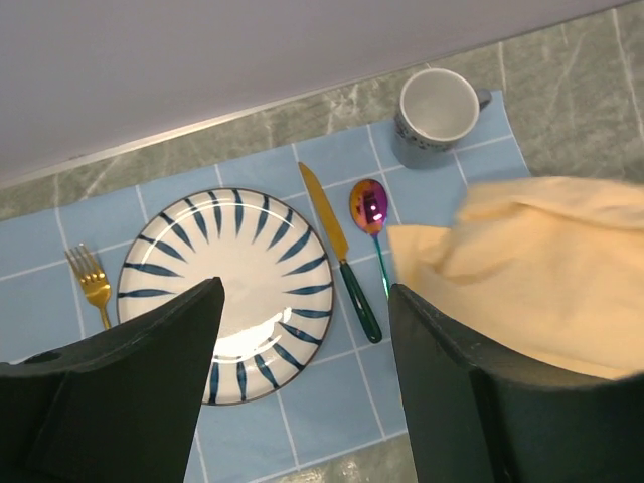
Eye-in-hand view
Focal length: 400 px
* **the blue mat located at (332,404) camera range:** 368 mm
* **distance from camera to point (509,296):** 371 mm
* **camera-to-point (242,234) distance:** 392 mm
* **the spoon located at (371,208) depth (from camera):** 387 mm
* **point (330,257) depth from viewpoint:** 395 mm
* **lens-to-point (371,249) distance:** 398 mm
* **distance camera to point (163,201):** 398 mm
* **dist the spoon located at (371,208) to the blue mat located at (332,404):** 189 mm
